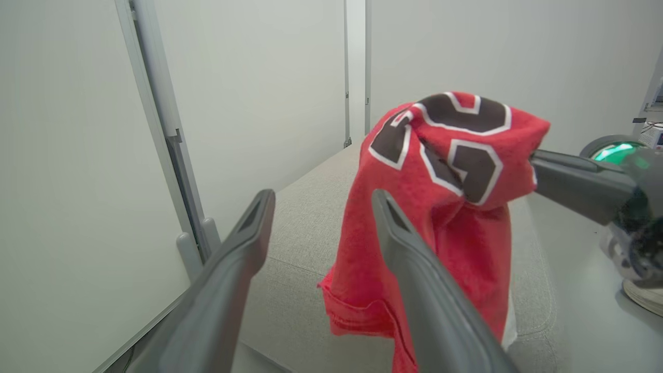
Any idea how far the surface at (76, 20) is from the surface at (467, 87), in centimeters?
~122.8 centimeters
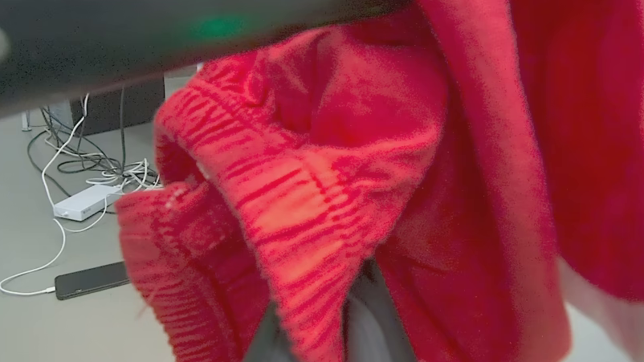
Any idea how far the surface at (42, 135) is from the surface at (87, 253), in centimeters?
~107.9 centimeters
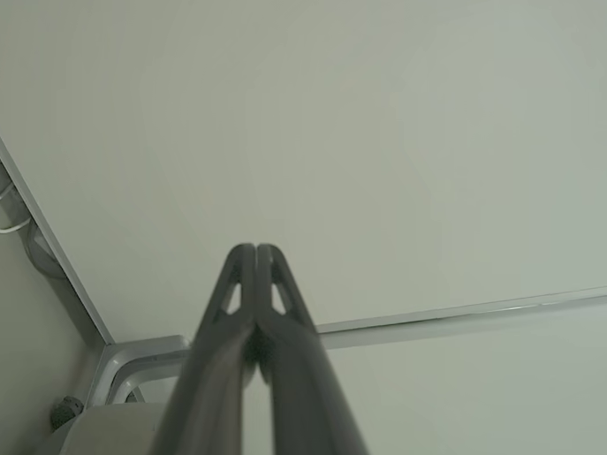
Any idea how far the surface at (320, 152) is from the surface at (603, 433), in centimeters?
~110.7 centimeters
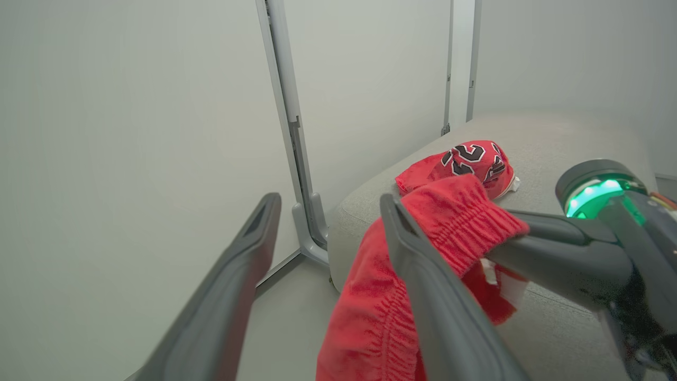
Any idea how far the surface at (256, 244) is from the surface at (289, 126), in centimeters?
~69.3 centimeters
